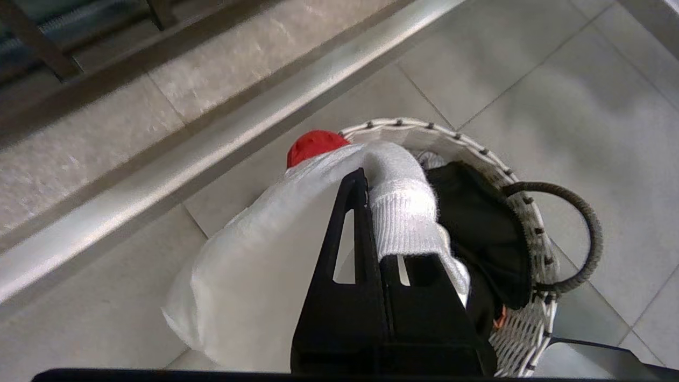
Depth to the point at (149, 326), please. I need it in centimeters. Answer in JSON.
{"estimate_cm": 64.4}
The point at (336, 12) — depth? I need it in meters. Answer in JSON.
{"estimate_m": 0.552}
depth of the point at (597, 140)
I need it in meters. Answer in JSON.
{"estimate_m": 0.915}
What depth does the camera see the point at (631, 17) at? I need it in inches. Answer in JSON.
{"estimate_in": 41.3}
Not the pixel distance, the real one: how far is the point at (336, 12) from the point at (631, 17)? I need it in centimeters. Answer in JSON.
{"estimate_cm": 103.5}
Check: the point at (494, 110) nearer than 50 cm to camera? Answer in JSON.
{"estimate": false}
